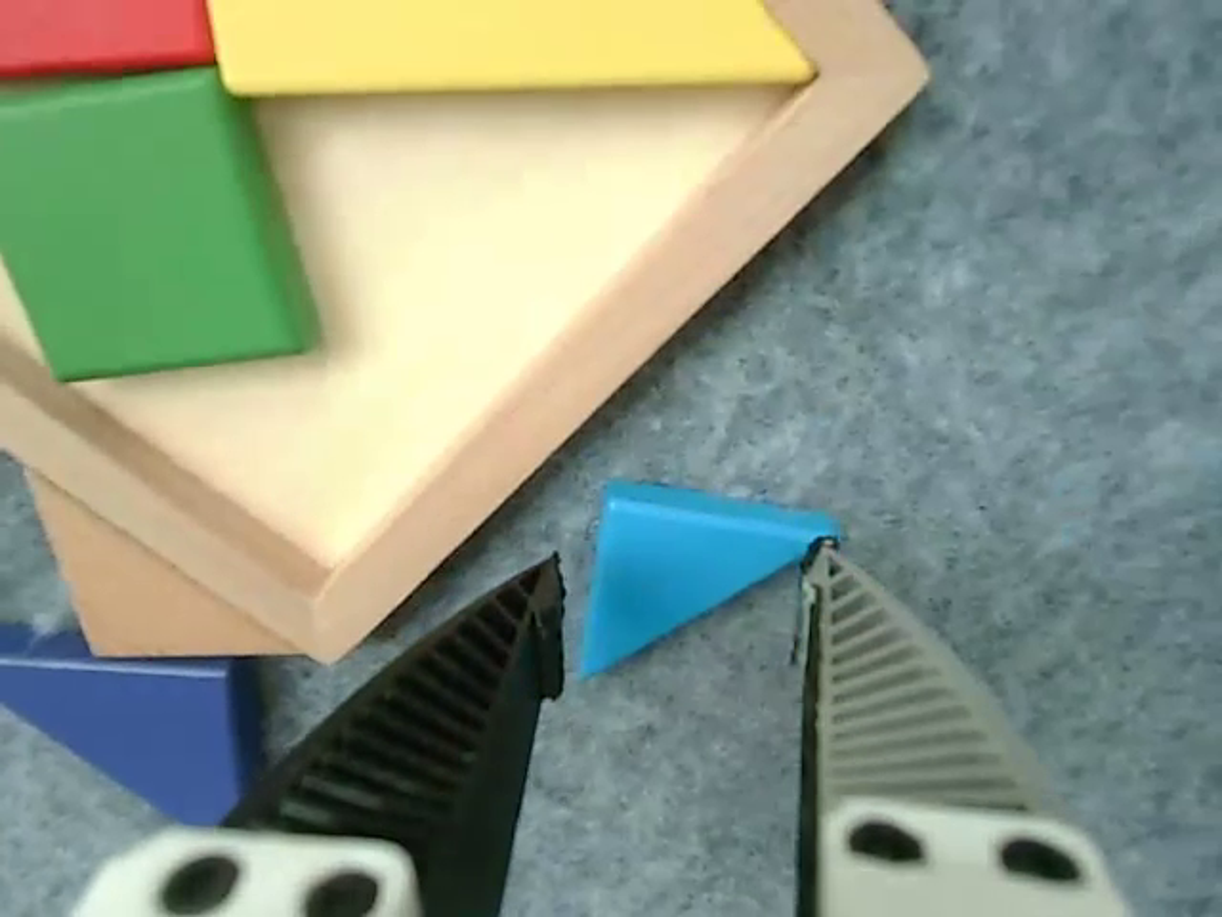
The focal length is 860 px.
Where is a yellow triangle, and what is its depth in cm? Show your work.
Location: (497, 37)
Edges: (216, 49), (800, 49)
Apparent size = 800 - 216 = 584 px
Real size: about 6.6 cm
Depth = focal length * real size / apparent size = 860 * 6.6 / 584 = 9.7 cm
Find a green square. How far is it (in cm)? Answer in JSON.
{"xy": [144, 220], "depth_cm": 10.7}
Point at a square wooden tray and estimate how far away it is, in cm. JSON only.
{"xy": [632, 316], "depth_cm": 11.3}
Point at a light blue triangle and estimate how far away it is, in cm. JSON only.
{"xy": [659, 553], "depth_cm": 12.7}
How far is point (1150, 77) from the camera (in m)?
0.107
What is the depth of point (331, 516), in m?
0.133
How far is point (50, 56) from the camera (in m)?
0.098
